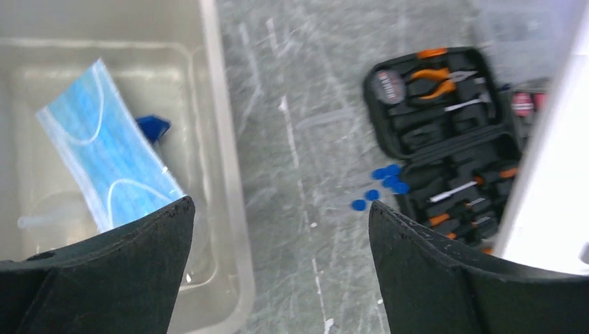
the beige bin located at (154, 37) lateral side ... left
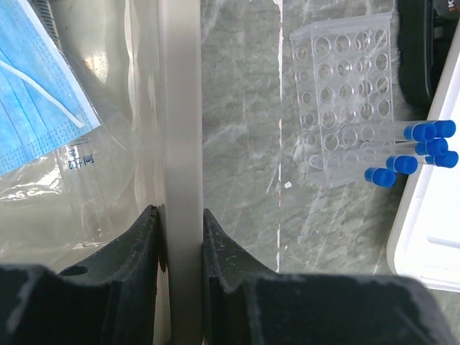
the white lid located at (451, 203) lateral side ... right
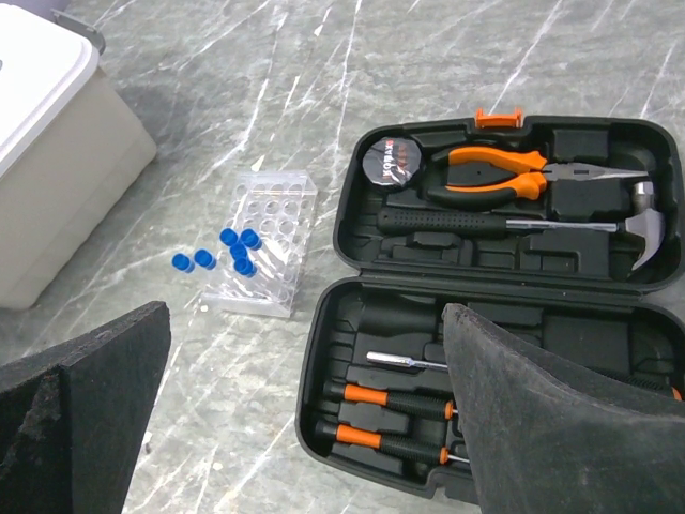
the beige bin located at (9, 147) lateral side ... left
